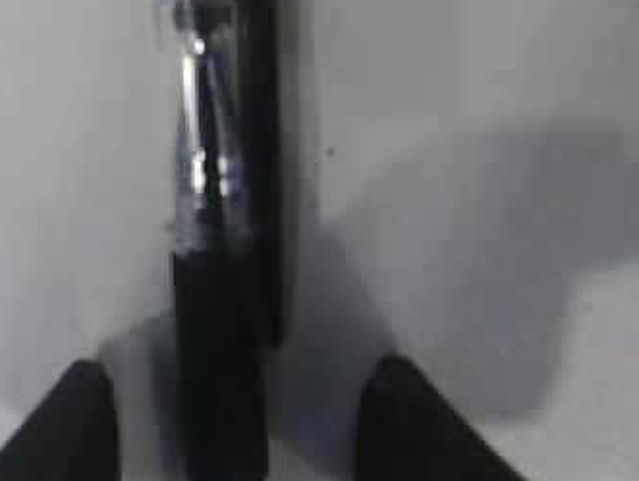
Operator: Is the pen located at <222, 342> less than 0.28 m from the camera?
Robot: Yes.
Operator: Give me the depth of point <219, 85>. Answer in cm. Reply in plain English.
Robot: The camera is separated from point <219, 85> by 10.3 cm.
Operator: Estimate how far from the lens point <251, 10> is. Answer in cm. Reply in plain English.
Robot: The distance between the lens and point <251, 10> is 10.1 cm.
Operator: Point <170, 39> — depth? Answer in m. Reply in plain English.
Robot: Along the camera's viewing axis, point <170, 39> is 0.104 m out.
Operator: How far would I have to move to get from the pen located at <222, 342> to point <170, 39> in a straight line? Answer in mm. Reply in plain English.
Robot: Between the pen located at <222, 342> and point <170, 39>, the distance is 36 mm.
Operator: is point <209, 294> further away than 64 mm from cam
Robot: Yes.
